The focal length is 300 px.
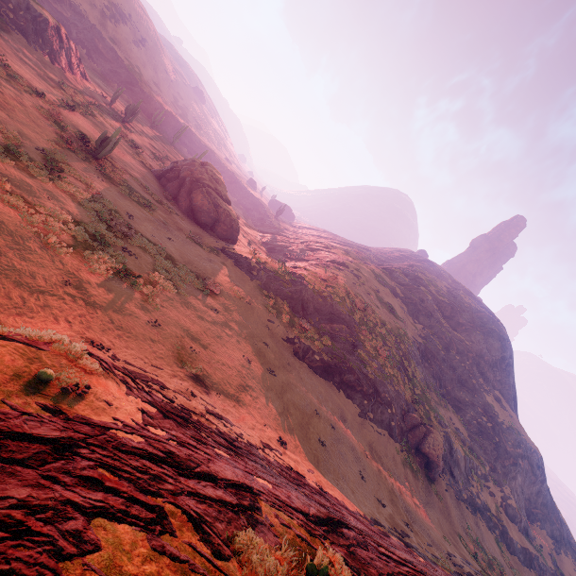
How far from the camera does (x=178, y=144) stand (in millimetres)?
66120

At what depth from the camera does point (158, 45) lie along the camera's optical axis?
244 ft

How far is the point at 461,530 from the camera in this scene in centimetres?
2506

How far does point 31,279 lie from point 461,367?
53.2 m

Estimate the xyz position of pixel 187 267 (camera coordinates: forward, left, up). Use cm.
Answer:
(2065, 686, 138)

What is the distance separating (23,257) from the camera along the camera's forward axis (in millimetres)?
10395

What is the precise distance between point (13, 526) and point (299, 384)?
64.3 ft

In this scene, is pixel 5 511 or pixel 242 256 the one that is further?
pixel 242 256

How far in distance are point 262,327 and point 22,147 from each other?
17.1 m

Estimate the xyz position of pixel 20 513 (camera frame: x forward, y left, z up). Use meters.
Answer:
(2.41, 2.15, -1.81)

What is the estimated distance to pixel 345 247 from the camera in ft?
213

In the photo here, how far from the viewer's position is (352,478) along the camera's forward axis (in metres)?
17.0

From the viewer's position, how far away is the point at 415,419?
28489 millimetres

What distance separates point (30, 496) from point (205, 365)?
11.6 meters

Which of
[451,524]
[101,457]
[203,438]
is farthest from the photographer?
[451,524]

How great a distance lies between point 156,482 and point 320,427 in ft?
54.5

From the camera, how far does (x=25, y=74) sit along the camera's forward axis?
24067mm

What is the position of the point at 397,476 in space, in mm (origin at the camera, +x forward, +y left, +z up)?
(22775, -8280, -14274)

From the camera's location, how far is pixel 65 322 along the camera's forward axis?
9.79 metres

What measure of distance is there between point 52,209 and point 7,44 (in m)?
24.8

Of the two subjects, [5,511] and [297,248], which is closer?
[5,511]

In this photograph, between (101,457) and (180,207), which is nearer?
(101,457)

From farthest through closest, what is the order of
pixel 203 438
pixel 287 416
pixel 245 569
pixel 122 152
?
pixel 122 152 → pixel 287 416 → pixel 203 438 → pixel 245 569
